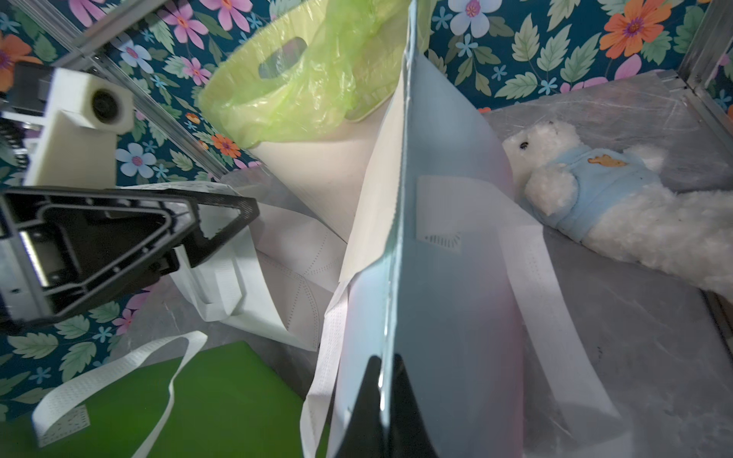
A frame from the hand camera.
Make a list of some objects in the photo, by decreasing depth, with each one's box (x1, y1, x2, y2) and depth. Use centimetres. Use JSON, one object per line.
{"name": "white fabric bag", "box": [133, 182, 346, 351], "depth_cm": 38.8}
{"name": "green bag", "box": [0, 342, 302, 458], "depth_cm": 27.7}
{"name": "white bucket", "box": [249, 100, 389, 242], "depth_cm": 26.4}
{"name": "white plush toy", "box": [503, 121, 733, 301], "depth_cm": 26.0}
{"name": "green plastic bag", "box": [198, 0, 437, 148], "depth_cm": 18.1}

